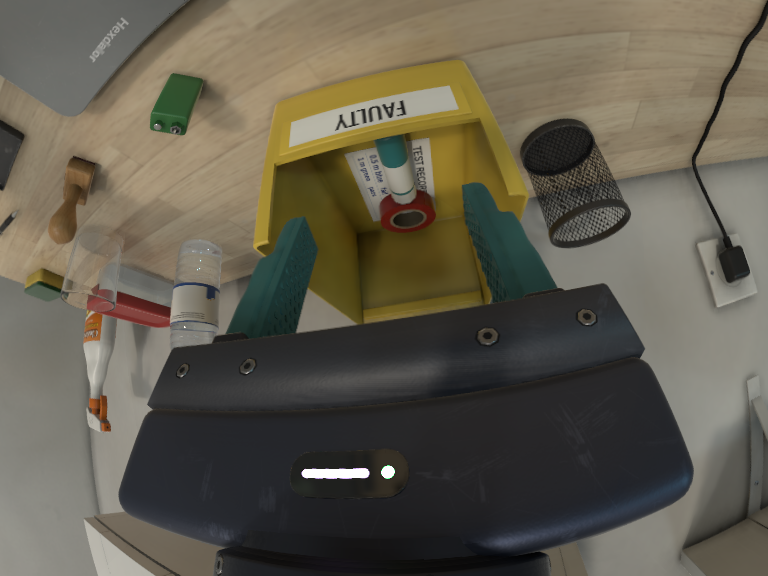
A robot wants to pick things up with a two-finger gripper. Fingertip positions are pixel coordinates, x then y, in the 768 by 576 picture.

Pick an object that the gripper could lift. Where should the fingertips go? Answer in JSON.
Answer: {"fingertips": [[138, 89], [220, 107]]}

